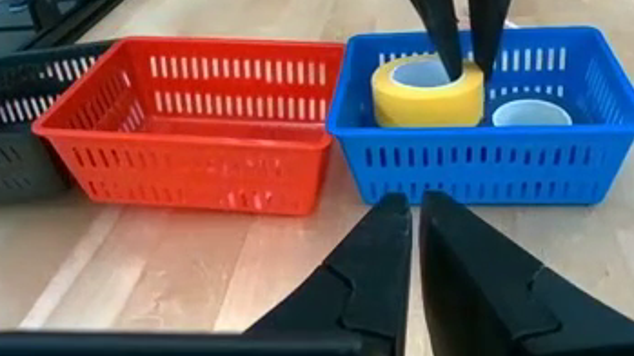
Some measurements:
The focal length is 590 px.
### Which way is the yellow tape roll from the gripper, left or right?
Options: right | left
right

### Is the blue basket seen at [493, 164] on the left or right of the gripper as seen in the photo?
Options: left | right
right

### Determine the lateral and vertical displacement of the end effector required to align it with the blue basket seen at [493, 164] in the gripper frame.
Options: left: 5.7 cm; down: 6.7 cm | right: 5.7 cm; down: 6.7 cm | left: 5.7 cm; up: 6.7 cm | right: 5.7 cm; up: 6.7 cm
right: 5.7 cm; down: 6.7 cm

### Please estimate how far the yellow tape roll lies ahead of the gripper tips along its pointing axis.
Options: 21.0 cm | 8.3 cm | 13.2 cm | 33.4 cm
21.0 cm

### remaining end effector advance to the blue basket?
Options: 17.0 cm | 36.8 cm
17.0 cm

